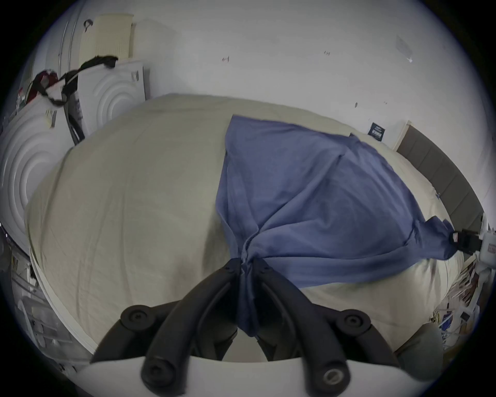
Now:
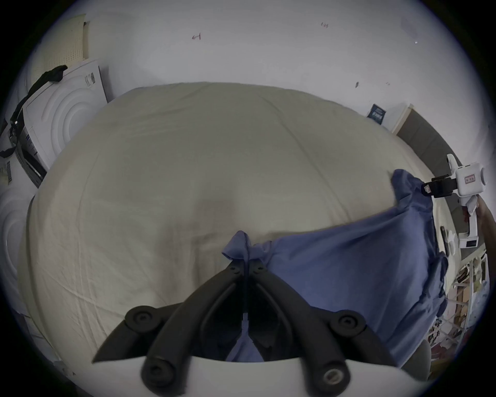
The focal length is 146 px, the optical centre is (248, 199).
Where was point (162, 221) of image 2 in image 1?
[199, 150]
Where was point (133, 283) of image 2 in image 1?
[169, 174]
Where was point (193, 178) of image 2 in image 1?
[221, 137]
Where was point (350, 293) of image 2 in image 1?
[321, 199]
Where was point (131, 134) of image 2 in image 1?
[176, 117]
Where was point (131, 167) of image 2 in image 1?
[178, 130]
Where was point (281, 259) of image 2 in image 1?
[268, 167]
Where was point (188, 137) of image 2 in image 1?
[218, 122]
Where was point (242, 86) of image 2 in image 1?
[257, 102]
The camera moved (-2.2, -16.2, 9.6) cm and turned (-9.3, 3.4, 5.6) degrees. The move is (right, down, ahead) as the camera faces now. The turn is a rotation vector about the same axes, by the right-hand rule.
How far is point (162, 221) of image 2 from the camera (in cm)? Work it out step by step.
Same point in image 1: (199, 150)
Lens distortion: too large to triangulate
Estimated depth ≈ 16.3 cm
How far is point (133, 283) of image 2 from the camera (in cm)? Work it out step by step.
Same point in image 1: (169, 174)
Lens distortion: too large to triangulate
Estimated depth ≈ 11.6 cm
